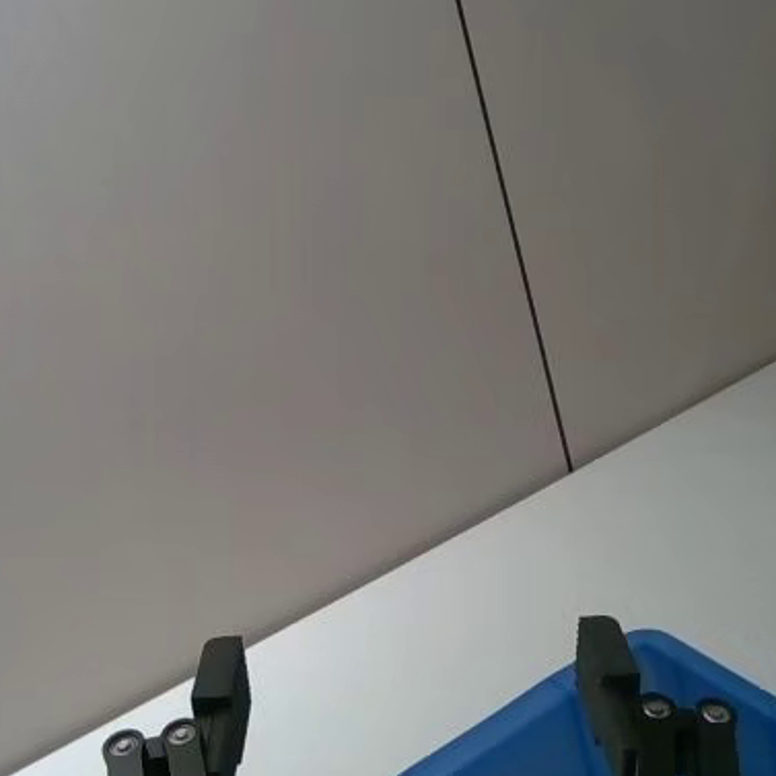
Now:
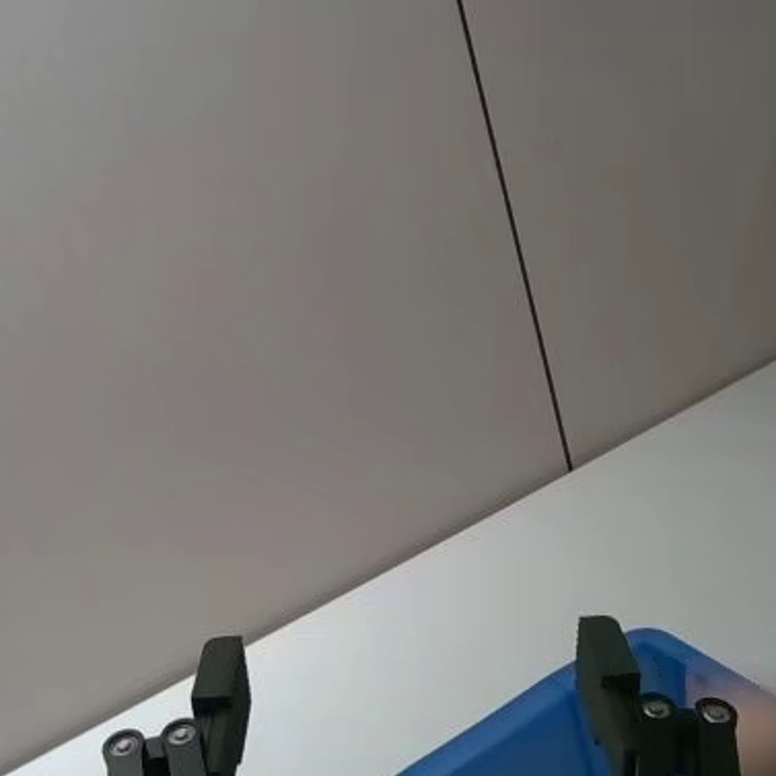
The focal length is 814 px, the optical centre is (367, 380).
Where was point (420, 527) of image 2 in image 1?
[421, 529]
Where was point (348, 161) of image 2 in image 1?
[349, 163]
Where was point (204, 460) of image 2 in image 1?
[205, 461]
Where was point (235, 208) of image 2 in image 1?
[236, 211]
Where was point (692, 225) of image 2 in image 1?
[692, 226]
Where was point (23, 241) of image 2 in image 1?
[25, 244]
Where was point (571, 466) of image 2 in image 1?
[571, 467]
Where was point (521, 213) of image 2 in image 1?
[521, 214]
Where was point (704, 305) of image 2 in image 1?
[705, 306]
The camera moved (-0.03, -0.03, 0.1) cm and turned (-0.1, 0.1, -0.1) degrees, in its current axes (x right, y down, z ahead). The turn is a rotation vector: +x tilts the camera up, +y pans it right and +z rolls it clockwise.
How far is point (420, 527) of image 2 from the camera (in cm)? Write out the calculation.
Same point in image 1: (421, 529)
Lens distortion: small
Corrected for the turn = (421, 529) rotated by (0.1, -0.1, 0.1) degrees = (419, 528)
Shift in x = 419 - 420 = -1 px, too small to triangulate
Depth ~ 59.6 cm
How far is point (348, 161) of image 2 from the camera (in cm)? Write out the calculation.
Same point in image 1: (349, 163)
Lens distortion: small
Corrected for the turn = (349, 163) rotated by (0.1, -0.1, 0.1) degrees = (348, 161)
Shift in x = 348 - 348 = 0 px, too small to triangulate
Depth ~ 53.2 cm
